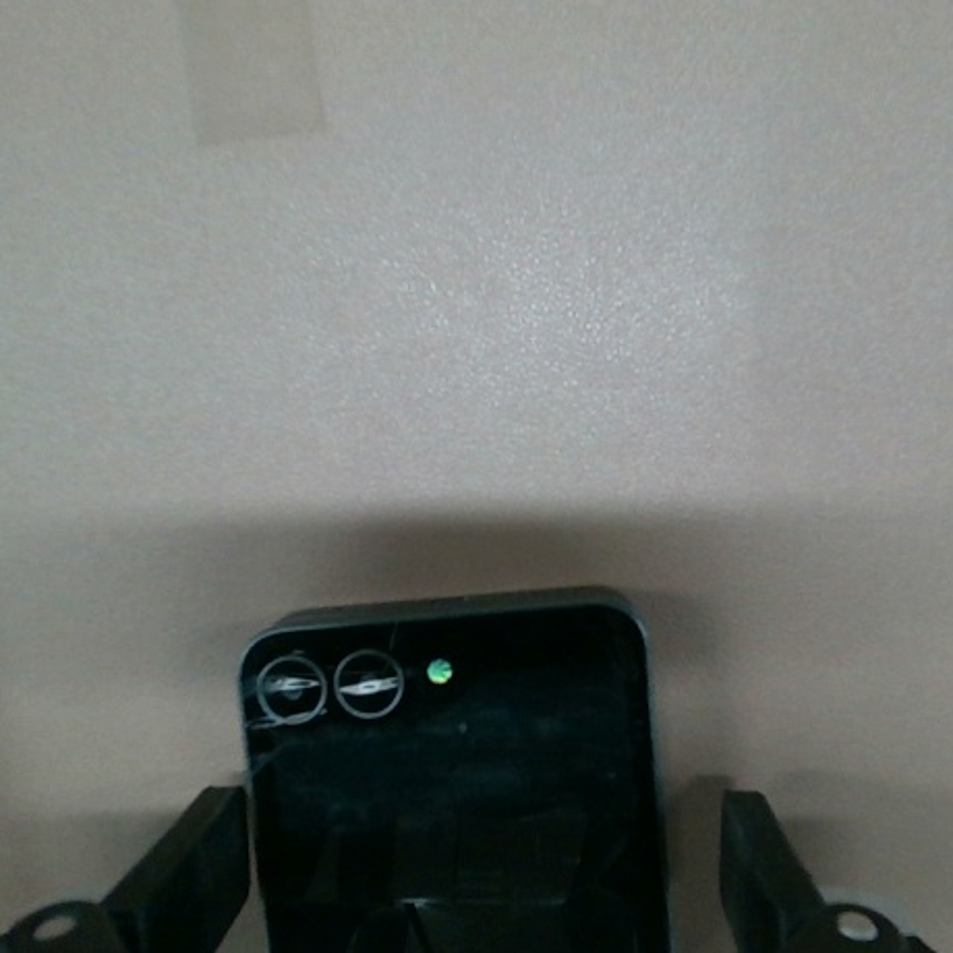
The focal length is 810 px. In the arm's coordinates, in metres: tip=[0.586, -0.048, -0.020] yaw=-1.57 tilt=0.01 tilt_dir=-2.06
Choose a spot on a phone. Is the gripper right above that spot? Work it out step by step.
Phone: pixel (458, 833)
Going straight down, the gripper lands at: (486, 809)
Offset right in the image ≈ -0.003 m
Offset up in the image ≈ 0.009 m (measured parallel to the ground, though from here the point appears below the landing spot)
Image right, in the arm's axes = (cos(yaw), sin(yaw)) = (cos(-1.57), sin(-1.57)) = (0.001, -1.000)
Image up, in the arm's axes = (-sin(yaw), cos(yaw)) = (1.000, 0.001)
Move = offset right * image right + offset up * image up = -0.003 * (0.001, -1.000) + 0.009 * (1.000, 0.001) = (0.009, 0.003) m
New position = tip + move = (0.586, -0.048) + (0.009, 0.003) = (0.595, -0.045) m
Length of the move = sqrt(0.009^2 + 0.003^2) = 0.009 m
Lined up (within 0.02 m)? 0.009 < 0.02, so yes
